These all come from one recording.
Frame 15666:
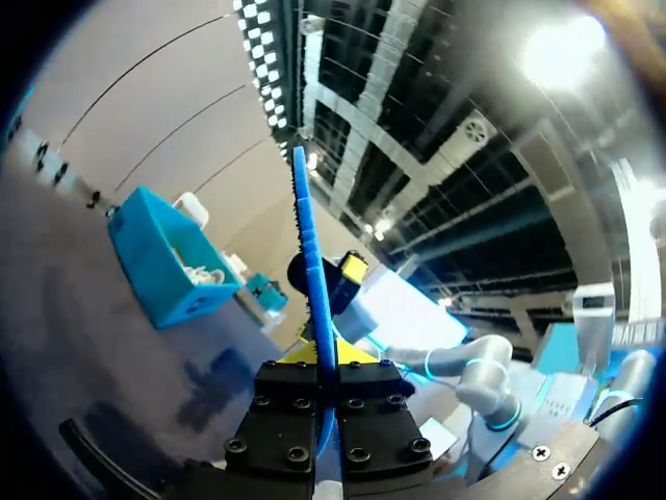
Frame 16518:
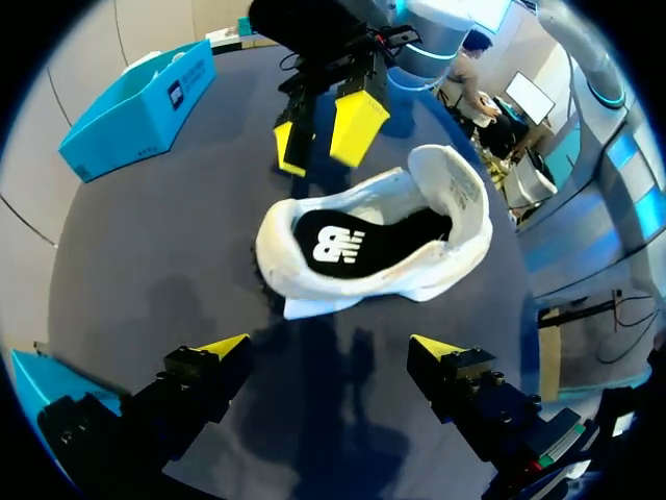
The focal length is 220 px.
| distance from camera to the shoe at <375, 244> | 0.21 m |
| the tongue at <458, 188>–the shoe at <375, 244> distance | 0.10 m |
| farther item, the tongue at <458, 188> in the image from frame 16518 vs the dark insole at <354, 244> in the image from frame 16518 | the dark insole |
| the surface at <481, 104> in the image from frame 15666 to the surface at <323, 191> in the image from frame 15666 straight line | 6.24 m |
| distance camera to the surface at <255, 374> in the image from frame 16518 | 0.19 m |
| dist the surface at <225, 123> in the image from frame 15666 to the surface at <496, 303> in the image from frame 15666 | 7.10 m |
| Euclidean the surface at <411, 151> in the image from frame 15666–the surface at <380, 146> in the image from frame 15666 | 0.83 m |
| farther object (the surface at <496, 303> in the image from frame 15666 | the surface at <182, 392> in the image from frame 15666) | the surface at <496, 303> in the image from frame 15666 |
